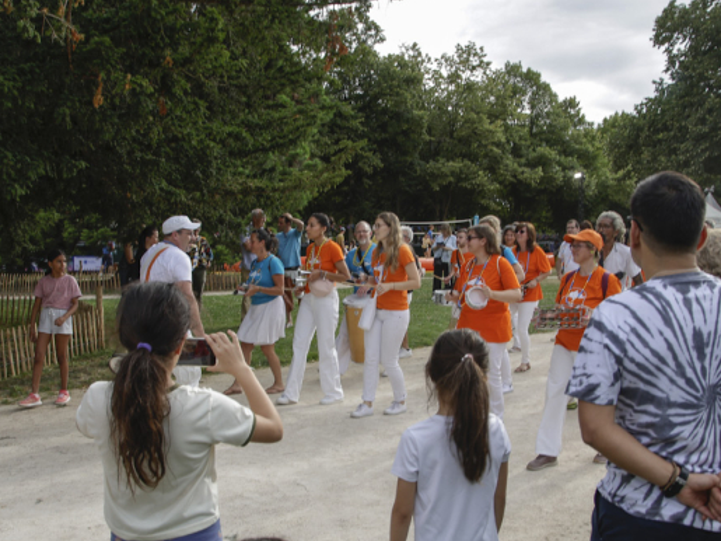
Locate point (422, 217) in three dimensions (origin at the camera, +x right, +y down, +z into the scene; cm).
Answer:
(434, -365, 5182)

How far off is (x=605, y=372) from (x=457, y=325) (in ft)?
19.0

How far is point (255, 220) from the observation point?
10996 millimetres

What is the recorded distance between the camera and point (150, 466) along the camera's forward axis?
7.16 feet

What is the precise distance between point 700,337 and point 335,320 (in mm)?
6187

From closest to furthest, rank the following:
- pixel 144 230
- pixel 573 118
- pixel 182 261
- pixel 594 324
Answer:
pixel 594 324 < pixel 182 261 < pixel 144 230 < pixel 573 118

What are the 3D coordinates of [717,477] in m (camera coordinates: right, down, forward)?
(1.07, 0.62, 2.16)

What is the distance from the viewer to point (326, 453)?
6.30 metres

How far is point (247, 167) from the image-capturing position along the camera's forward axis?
13.1 meters

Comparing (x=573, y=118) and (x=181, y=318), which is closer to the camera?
(x=181, y=318)

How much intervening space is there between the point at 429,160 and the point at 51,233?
99.4 feet

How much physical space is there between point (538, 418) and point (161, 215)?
6.87 m

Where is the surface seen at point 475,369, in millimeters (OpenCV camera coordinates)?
(428, 371, 2704)

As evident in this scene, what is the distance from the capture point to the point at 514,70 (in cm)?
5906

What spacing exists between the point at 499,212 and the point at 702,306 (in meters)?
53.9

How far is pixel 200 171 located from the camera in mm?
11327

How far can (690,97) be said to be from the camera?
42614mm

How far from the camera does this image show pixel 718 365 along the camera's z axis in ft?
7.33

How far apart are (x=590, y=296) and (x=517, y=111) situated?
52.3 m

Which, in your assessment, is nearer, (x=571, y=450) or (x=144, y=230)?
(x=571, y=450)

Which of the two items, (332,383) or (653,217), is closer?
(653,217)

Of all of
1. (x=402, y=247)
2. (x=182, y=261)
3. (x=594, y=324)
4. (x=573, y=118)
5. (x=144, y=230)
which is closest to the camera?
(x=594, y=324)

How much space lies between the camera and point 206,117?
11.1 metres
